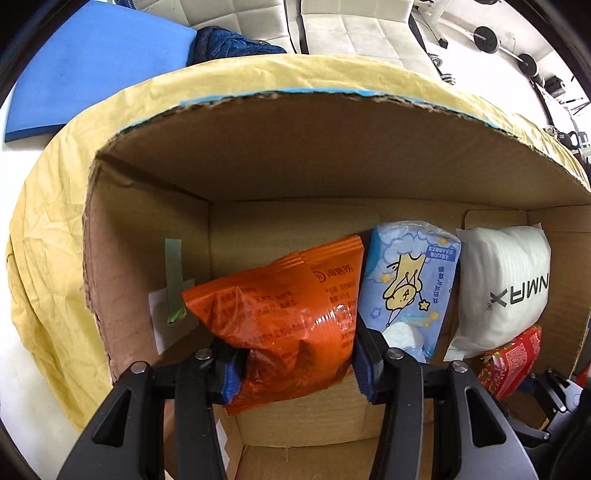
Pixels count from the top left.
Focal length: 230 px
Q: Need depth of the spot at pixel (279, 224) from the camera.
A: 5.7 inches
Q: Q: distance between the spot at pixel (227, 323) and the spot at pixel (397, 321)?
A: 4.0 inches
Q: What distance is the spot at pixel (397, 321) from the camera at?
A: 4.8 inches
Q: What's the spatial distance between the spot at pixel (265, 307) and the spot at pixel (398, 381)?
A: 2.0 inches
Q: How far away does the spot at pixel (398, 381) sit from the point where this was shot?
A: 2.3 inches
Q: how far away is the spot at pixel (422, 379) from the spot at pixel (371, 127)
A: 3.1 inches
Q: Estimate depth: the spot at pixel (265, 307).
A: 2.7 inches
